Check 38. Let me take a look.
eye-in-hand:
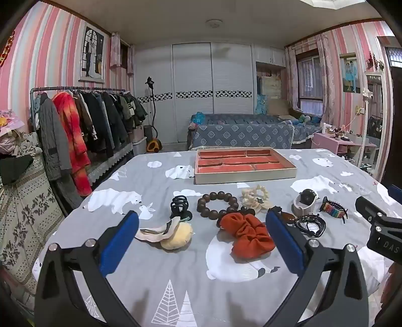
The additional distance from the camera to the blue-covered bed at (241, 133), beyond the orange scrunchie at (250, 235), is 1.53 metres.
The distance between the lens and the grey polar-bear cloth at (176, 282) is 0.18 metres.
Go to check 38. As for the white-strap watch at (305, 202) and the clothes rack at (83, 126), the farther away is the clothes rack.
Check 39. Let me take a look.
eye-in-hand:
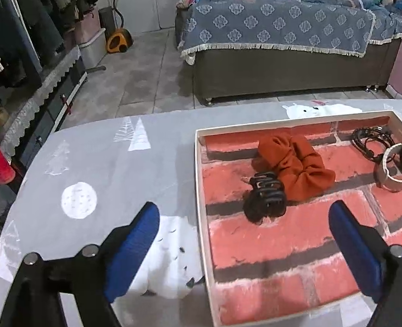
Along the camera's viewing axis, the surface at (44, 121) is 1.48 metres out.
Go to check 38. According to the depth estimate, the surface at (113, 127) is 1.72 metres from the camera.
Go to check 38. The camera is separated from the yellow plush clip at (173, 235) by 0.23 metres.
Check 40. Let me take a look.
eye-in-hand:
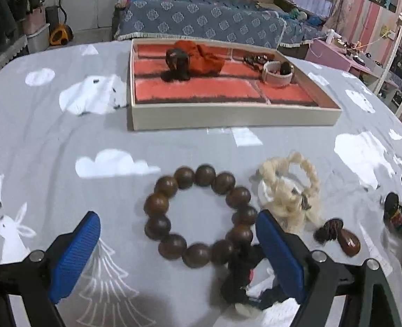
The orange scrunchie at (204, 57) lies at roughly 0.33 metres from the camera.
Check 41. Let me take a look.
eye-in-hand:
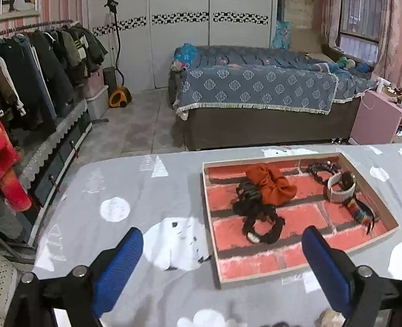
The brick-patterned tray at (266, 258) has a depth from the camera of 0.27 metres.
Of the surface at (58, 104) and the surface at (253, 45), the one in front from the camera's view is the surface at (58, 104).
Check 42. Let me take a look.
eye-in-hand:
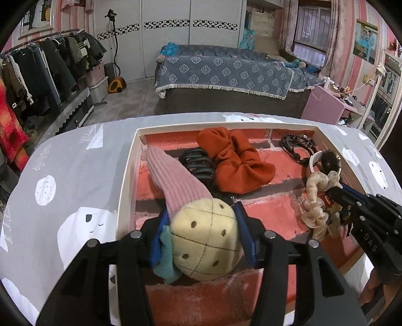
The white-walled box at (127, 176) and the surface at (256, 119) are 0.26 metres apart.
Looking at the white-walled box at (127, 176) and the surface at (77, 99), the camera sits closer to the white-walled box at (127, 176).
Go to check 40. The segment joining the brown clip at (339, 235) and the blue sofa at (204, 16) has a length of 1.57 metres.
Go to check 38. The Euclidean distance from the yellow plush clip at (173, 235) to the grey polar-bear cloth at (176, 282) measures 0.08 metres.
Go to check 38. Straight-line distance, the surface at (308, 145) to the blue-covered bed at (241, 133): 1.06 metres.
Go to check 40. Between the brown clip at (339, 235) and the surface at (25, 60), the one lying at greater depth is the surface at (25, 60).
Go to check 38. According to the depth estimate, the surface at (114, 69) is 2.33 metres from the camera.
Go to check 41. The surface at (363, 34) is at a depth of 1.98 metres.
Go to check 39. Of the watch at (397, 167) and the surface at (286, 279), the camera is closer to the surface at (286, 279).
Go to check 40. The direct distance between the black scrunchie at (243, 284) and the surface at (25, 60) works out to 0.54 metres.
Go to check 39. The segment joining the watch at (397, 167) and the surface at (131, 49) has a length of 2.98 metres.
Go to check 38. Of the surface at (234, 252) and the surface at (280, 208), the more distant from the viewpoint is the surface at (280, 208).
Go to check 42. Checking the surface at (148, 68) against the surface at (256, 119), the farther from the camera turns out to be the surface at (148, 68).
